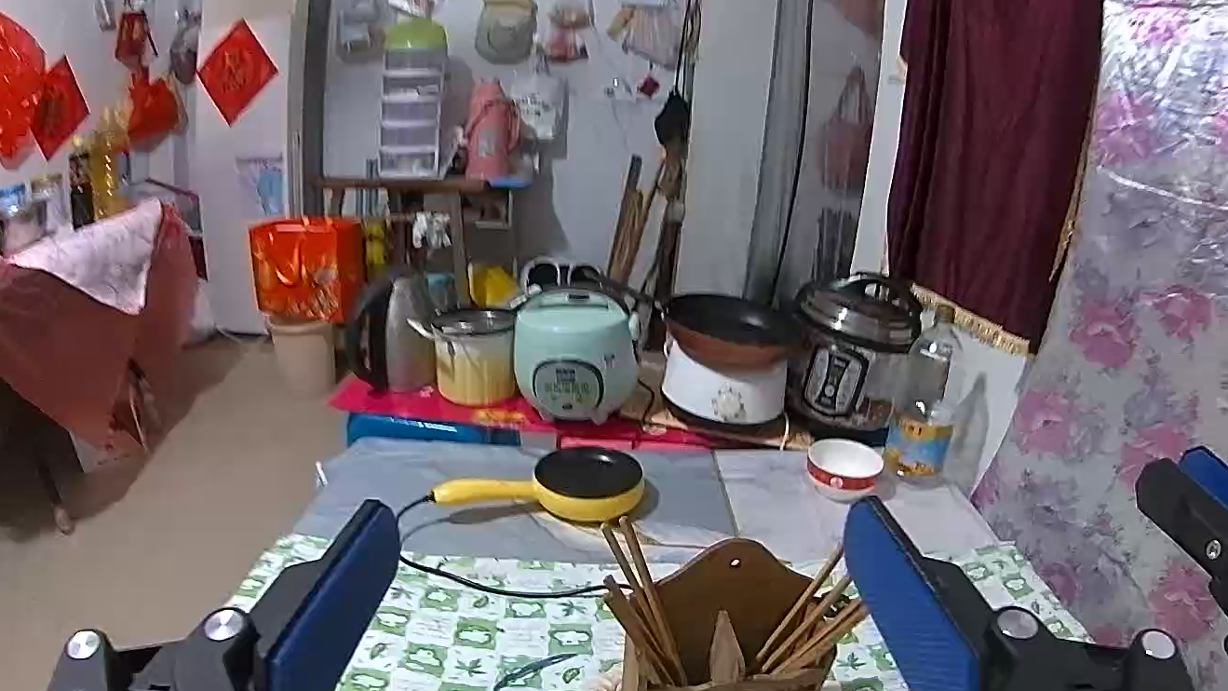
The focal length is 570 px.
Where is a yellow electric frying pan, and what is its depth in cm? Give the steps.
Location: (576, 483)
Endpoints: (438, 485), (644, 485)
Apparent size = 644 - 438 = 206 px
Actual size: about 27.3 cm
Depth = focal length * actual size / apparent size = 570 * 27.3 / 206 = 75.5 cm
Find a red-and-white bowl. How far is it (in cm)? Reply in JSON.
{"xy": [845, 470], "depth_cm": 79.2}
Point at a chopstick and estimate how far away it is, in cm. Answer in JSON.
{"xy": [789, 617], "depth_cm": 39.7}
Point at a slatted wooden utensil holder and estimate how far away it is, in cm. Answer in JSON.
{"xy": [726, 601], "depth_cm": 39.0}
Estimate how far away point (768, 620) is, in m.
0.400
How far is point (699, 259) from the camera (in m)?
2.388
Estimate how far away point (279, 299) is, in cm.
178.0
